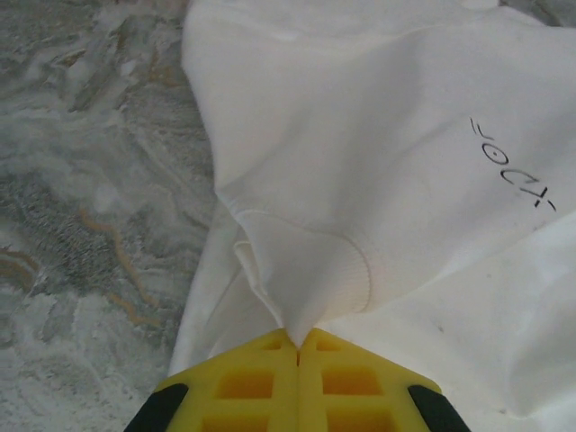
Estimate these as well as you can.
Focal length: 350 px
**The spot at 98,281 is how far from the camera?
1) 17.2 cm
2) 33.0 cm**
1)

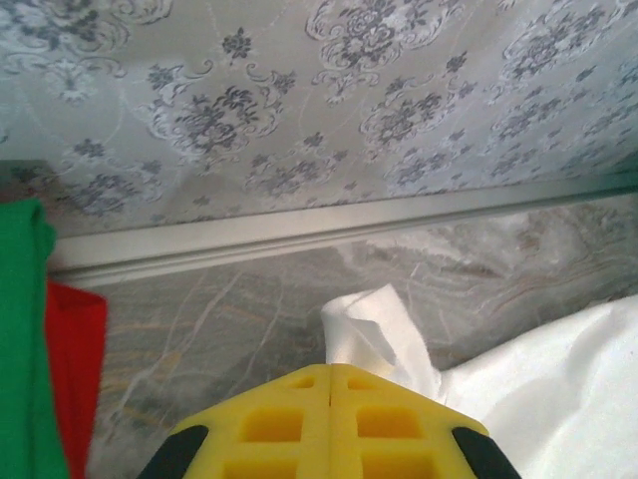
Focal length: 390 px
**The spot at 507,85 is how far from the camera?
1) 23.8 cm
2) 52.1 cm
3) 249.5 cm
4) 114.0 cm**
1)

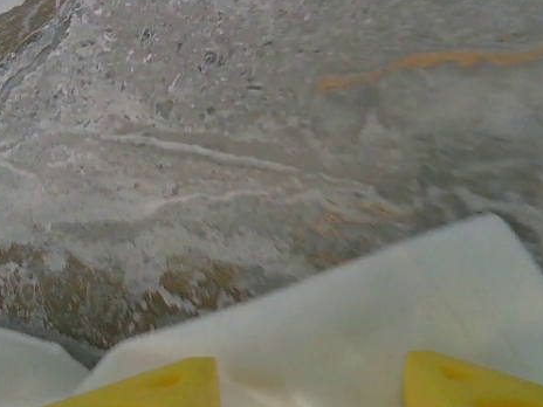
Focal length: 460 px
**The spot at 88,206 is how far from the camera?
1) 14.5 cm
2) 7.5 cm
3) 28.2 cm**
1)

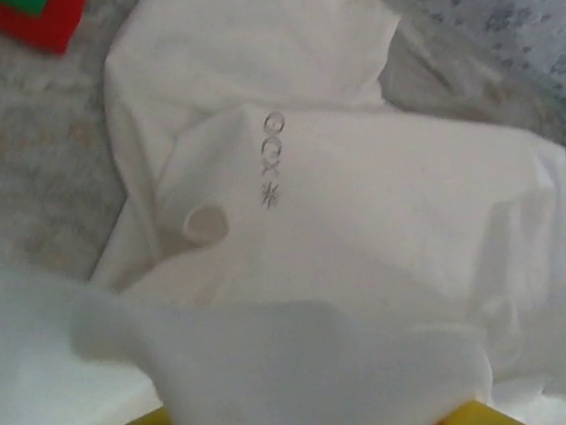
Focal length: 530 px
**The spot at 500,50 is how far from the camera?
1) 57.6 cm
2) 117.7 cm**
1)

